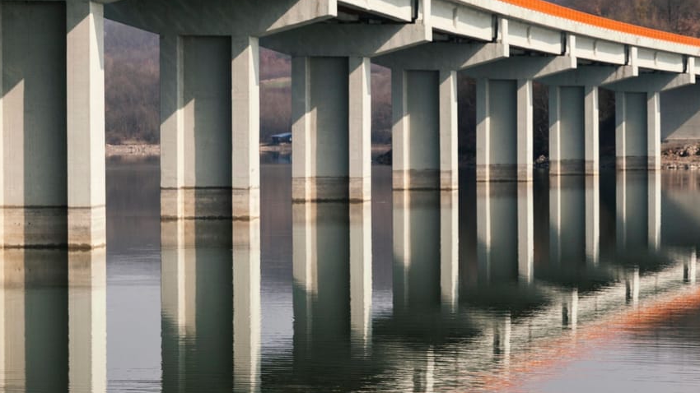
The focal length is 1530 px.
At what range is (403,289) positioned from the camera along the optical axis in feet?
108

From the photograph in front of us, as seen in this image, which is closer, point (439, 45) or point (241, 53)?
point (241, 53)

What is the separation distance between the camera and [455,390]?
1992 centimetres

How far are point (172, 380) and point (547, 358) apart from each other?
223 inches

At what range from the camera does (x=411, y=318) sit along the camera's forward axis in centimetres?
2782

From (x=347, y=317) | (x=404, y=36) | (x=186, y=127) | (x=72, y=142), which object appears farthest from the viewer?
(x=404, y=36)

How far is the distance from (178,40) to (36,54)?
12369mm

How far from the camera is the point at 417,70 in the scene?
7833cm

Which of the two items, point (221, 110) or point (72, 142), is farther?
point (221, 110)

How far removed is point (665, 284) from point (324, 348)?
1175 centimetres

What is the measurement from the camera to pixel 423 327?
26.5 meters

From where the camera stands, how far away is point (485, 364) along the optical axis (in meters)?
22.1

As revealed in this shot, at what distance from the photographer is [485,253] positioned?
42.0 meters

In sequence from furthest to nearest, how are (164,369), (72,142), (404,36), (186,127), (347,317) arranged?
(404,36), (186,127), (72,142), (347,317), (164,369)

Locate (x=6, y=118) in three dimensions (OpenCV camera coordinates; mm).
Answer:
(-9158, -2075, 40691)

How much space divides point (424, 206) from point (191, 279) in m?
32.2

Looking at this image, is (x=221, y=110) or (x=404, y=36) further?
(x=404, y=36)

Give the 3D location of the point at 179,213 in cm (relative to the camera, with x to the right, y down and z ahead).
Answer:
(-574, 56, 5143)

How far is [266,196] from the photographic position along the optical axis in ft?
252

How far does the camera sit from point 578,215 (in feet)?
195

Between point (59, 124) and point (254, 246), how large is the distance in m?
6.79

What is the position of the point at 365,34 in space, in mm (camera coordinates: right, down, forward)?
(659, -7038, 65826)

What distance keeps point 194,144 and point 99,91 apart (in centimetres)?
1264
